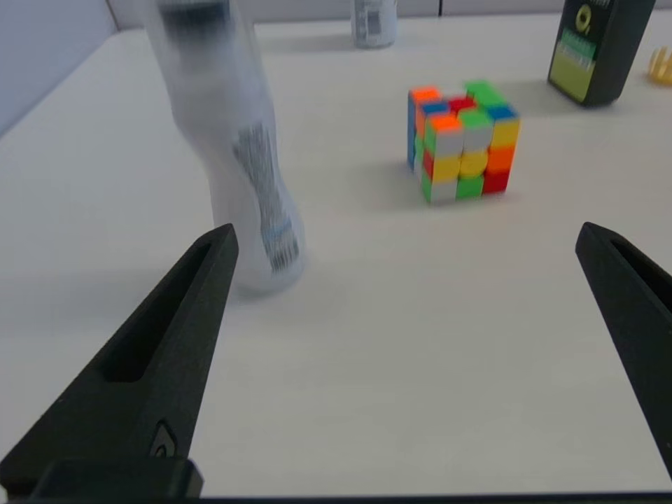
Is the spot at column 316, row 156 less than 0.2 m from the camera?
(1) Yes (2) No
(2)
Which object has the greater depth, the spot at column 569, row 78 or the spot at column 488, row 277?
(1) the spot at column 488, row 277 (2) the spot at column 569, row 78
(2)
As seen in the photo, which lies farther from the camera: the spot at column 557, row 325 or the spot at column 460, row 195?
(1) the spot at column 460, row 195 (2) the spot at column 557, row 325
(1)
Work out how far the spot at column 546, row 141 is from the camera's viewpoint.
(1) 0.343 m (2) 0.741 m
(1)
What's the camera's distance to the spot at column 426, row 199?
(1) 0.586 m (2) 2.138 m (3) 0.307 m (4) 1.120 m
(3)
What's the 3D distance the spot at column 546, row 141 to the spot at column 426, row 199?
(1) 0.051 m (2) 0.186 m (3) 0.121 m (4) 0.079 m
(3)
